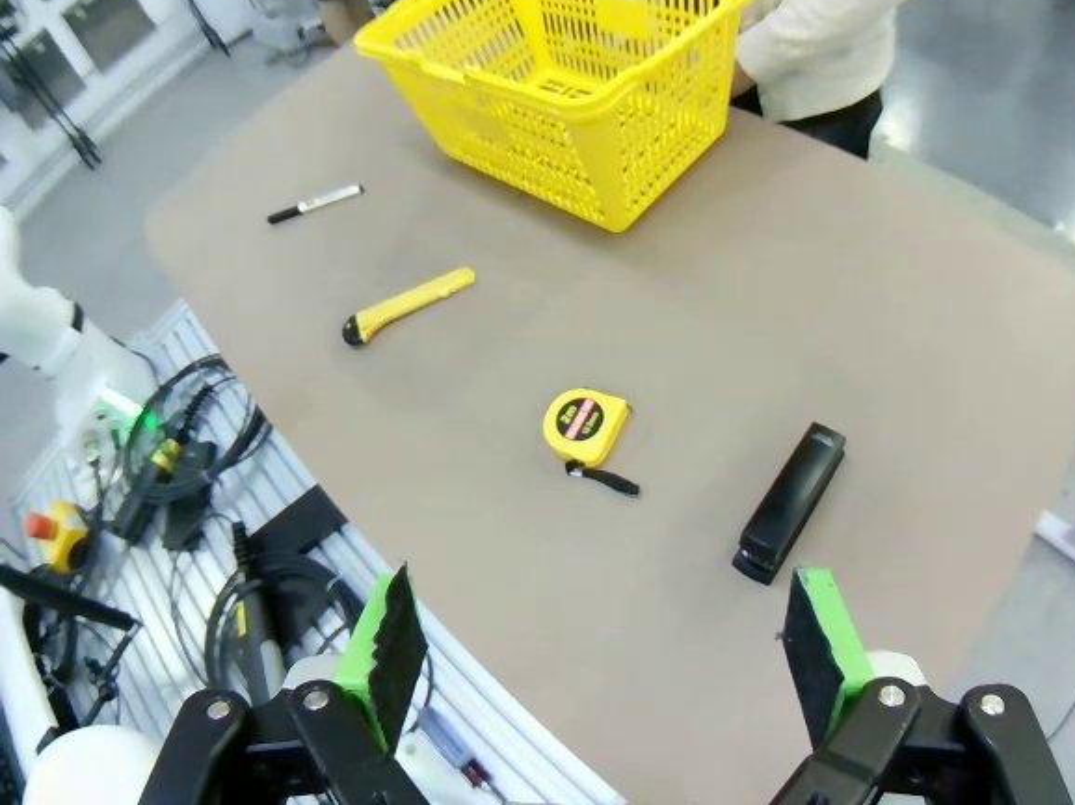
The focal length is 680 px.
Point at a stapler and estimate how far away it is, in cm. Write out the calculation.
Location: (791, 501)
Edges: (747, 574), (830, 429)
Size in pixels = √((830 - 747)² + (574 - 429)²) = 167 px
Actual size ≈ 11.9 cm
Distance from the camera = focal length × actual size / size in pixels = 680 × 11.9 / 167 = 48.5 cm
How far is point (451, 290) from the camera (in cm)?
65.1
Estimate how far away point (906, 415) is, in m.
0.50
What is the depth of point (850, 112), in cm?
80.5
